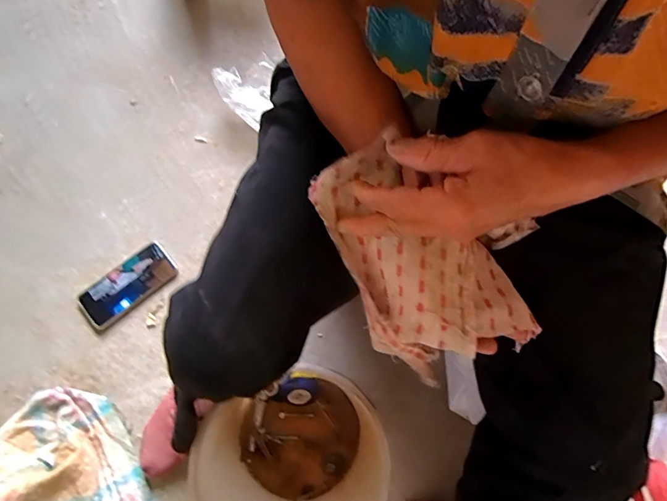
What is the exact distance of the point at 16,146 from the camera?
0.770 meters

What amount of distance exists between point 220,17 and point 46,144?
1.407 feet

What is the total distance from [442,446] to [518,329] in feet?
1.282

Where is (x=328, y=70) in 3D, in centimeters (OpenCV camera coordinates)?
(-0.4, -13.3, 29.9)

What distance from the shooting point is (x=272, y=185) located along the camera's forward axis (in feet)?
1.084

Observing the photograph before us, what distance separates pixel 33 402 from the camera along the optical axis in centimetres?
64.7

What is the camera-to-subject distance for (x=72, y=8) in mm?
868

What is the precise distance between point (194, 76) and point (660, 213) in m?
0.787

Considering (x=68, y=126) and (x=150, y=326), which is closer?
(x=150, y=326)

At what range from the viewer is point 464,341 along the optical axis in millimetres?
315

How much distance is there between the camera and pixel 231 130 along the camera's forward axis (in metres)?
0.779

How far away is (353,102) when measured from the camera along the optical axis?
30.8 centimetres

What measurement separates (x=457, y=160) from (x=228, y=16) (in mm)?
788

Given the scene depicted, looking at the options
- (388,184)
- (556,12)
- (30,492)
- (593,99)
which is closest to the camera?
(556,12)

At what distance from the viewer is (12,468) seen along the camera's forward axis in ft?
2.017

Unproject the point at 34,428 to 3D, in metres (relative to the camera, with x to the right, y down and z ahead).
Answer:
(-0.478, 0.284, 0.645)

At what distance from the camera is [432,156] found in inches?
9.88

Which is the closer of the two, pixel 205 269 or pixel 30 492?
pixel 205 269

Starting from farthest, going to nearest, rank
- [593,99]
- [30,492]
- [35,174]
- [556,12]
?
[35,174] → [30,492] → [593,99] → [556,12]

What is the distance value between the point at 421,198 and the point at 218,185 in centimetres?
57.9

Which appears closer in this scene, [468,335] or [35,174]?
[468,335]

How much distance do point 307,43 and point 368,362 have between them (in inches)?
20.28

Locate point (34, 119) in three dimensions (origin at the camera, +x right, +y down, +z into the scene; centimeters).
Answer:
(-58.7, -25.7, 79.1)
